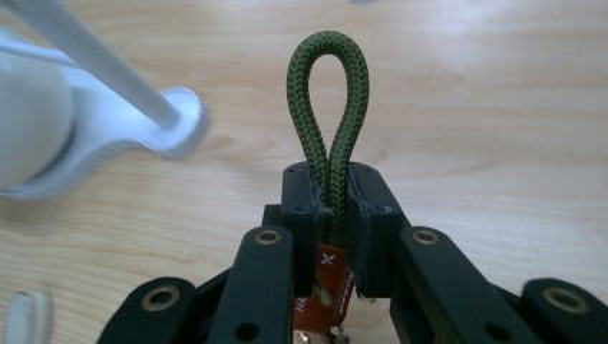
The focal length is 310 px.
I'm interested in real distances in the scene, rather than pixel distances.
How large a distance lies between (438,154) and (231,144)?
149 mm

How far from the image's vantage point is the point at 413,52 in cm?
23.1

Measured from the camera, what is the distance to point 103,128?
269 millimetres

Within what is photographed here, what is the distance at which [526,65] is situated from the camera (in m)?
0.205

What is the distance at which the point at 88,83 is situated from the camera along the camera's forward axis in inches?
11.67

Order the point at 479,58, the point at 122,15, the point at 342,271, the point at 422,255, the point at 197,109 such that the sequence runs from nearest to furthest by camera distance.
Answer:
the point at 422,255, the point at 342,271, the point at 479,58, the point at 197,109, the point at 122,15

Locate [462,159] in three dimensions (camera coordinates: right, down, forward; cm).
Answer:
(9.9, -0.7, 19.4)

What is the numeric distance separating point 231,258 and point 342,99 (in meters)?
0.138

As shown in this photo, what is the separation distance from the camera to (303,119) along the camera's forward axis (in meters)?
0.092

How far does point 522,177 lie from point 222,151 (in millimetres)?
202

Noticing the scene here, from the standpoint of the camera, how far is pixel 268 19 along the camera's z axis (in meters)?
0.284

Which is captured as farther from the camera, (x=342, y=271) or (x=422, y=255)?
(x=342, y=271)

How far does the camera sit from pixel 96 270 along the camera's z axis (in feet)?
0.766

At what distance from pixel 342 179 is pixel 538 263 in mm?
140

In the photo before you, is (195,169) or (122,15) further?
(122,15)

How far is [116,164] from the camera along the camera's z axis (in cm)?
26.7

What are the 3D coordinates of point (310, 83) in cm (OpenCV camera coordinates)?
(0.6, -6.9, 24.5)
